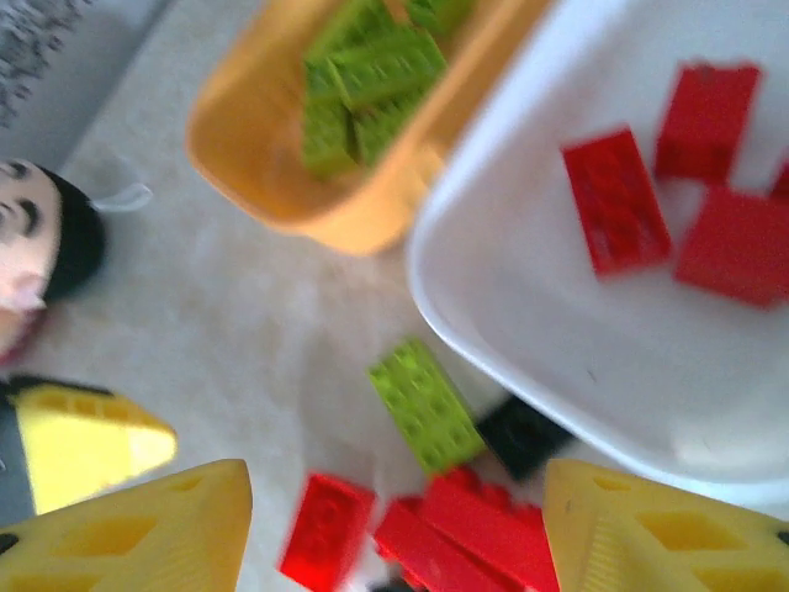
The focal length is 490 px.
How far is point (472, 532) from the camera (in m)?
0.190
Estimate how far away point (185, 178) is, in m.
0.392
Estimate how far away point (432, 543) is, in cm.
19.5
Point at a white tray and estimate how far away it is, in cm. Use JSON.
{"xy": [661, 370], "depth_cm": 20.5}
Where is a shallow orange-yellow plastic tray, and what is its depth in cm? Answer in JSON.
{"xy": [244, 122], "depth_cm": 32.6}
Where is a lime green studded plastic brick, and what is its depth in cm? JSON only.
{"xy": [425, 407], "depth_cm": 22.6}
